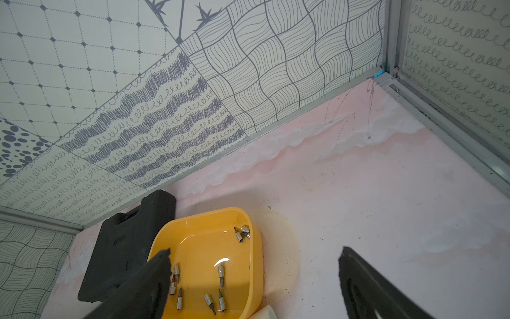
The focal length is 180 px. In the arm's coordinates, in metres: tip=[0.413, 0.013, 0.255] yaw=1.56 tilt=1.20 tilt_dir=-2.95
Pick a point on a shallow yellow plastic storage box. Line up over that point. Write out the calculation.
Shallow yellow plastic storage box: at (199, 237)
Going straight down, the gripper lands at: (329, 293)
Gap right in the image: about -0.257 m
Gap up in the image: about 0.102 m
Image right, in the arm's axes = (cos(yaw), sin(yaw)) = (cos(1.56), sin(1.56)) = (0.011, 1.000)
Image up, in the arm's axes = (-sin(yaw), cos(yaw)) = (-1.000, 0.011)
Move = gap right * image right + gap up * image up = -0.257 * (0.011, 1.000) + 0.102 * (-1.000, 0.011) = (-0.105, -0.256) m
Goal = tip + move = (0.413, 0.013) + (-0.105, -0.256) = (0.308, -0.243) m
Distance to move = sqrt((-0.105)^2 + (-0.256)^2) = 0.277 m
Lined up before moving (within 0.02 m)? 0.277 >= 0.02, so no
